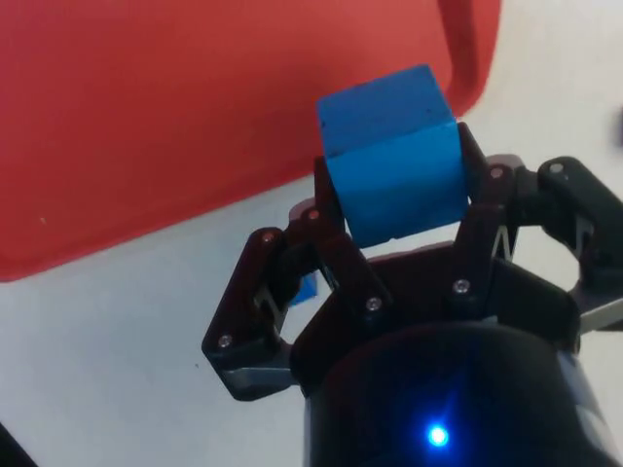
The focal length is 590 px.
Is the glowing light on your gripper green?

No, it's blue.

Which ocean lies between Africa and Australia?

The Indian Ocean lies between Africa and Australia.

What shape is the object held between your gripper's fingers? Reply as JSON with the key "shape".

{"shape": "cube"}

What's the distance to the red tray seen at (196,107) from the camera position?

~0.355m.

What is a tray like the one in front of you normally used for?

A tray is normally used for holding or carrying items together.

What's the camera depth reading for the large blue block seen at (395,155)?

~0.195m.

